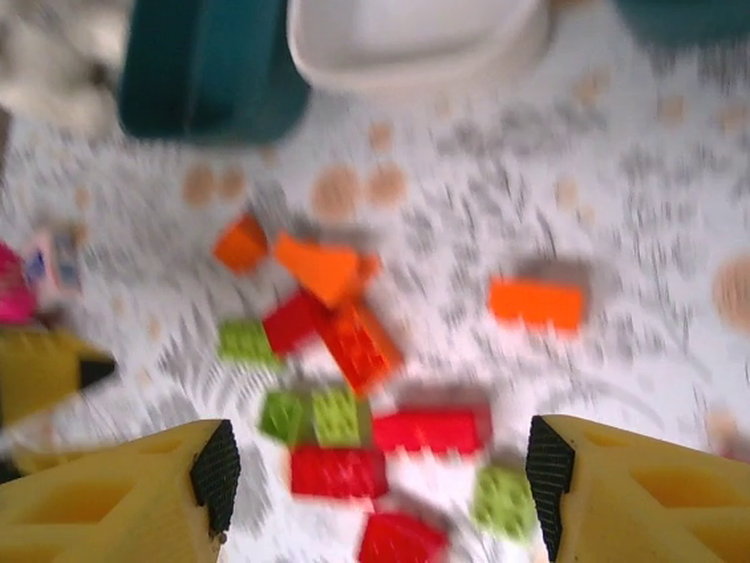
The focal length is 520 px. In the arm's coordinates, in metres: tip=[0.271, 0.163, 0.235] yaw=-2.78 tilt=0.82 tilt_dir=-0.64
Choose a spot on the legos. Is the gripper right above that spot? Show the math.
Legos: at (340, 418)
Spot straight below the gripper: (584, 384)
Error right in the image ≈ -0.145 m
Error up in the image ≈ -0.021 m
Image right, in the arm's axes = (cos(yaw), sin(yaw)) = (cos(-2.78), sin(-2.78)) = (-0.935, -0.354)
Image up, in the arm's axes = (-sin(yaw), cos(yaw)) = (0.354, -0.935)
Move = error right × image right + error up × image up = -0.145 × (-0.935, -0.354) + (-0.021) × (0.354, -0.935) = (0.128, 0.071) m
Target = tip + move = (0.271, 0.163) + (0.128, 0.071) = (0.399, 0.234) m
Length of the move = √(0.128² + 0.071²) = 0.146 m
Lined up (within 0.02 m)? 0.146 ≥ 0.02, so no
